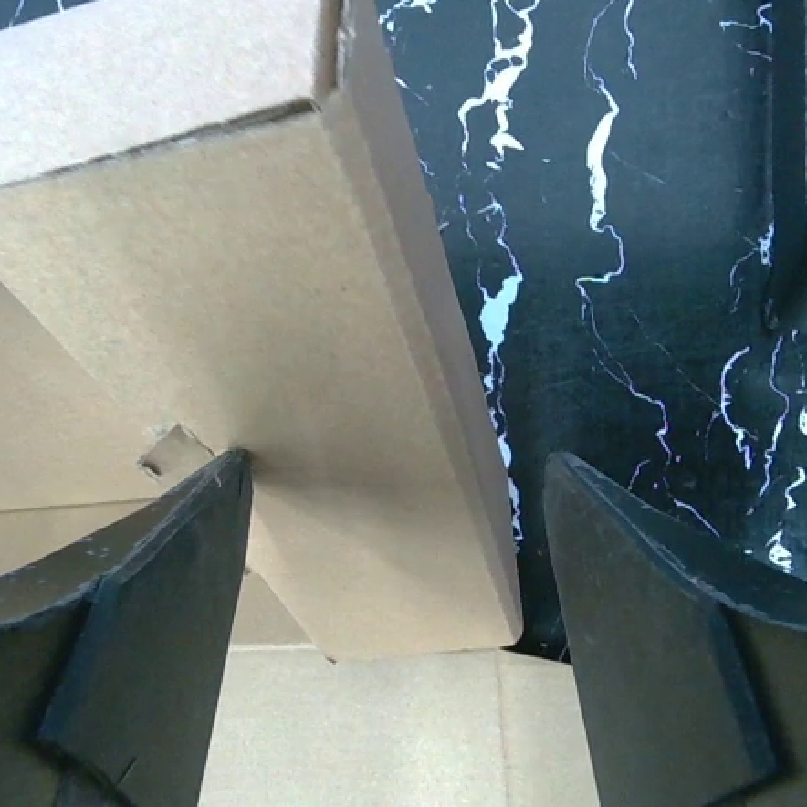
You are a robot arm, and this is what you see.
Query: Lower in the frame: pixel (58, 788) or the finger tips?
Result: Pixel (58, 788)
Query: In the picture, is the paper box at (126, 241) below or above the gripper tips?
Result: Above
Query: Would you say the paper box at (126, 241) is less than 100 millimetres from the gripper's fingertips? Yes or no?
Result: Yes
